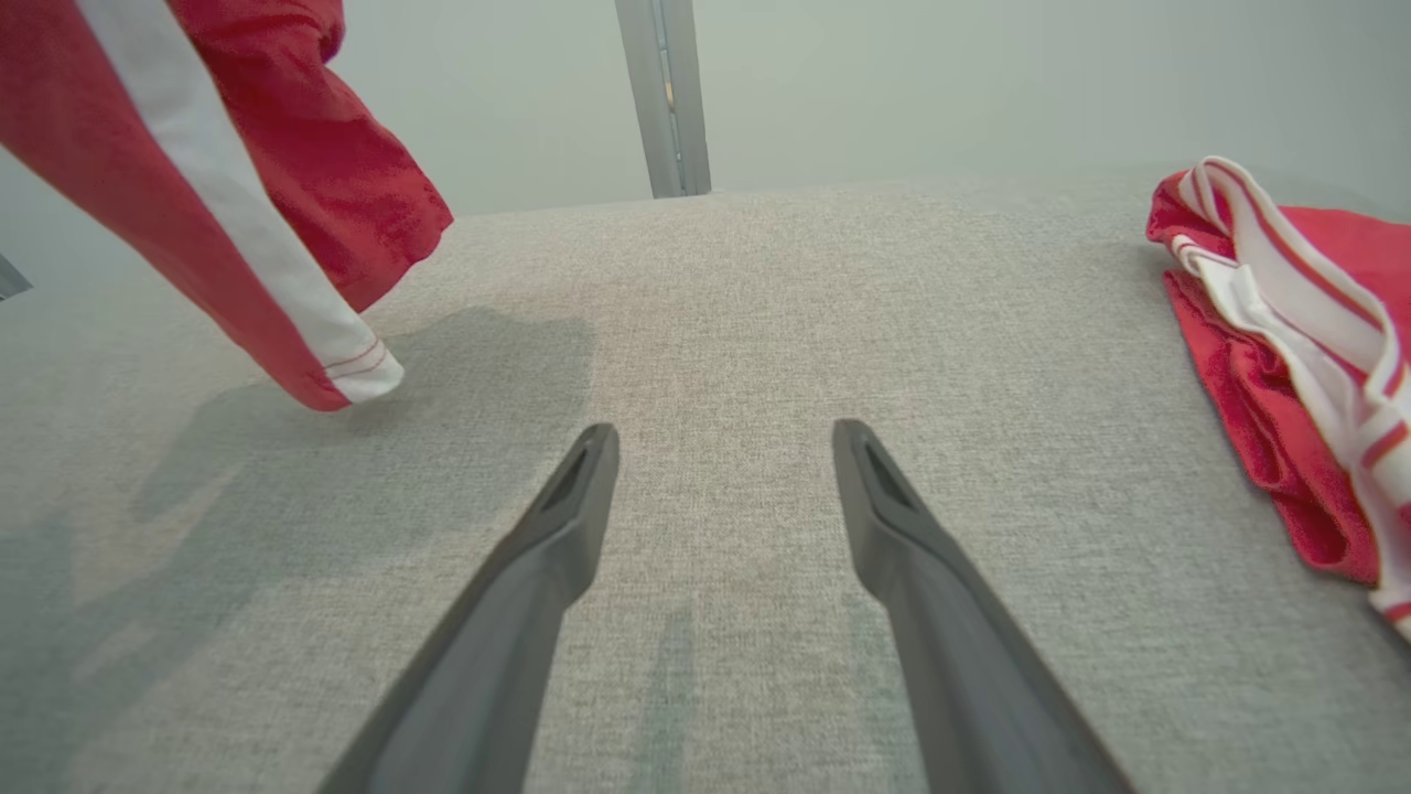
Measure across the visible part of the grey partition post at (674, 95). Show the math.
Real size ~ 7.4 cm
Endpoints: (635, 99), (700, 93)
Size in the image = sqrt((700 - 635)**2 + (99 - 93)**2) = 65 px
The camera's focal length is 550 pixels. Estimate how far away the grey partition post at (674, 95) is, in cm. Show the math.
Distance = focal length * real size / size in the image = 550 * 7.4 / 65 = 62.6 cm
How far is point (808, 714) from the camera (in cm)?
12.6
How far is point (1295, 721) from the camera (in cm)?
11.4
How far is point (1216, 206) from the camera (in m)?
0.208
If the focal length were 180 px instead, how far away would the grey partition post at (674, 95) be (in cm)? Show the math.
Distance = focal length * real size / size in the image = 180 * 7.4 / 65 = 20.5 cm
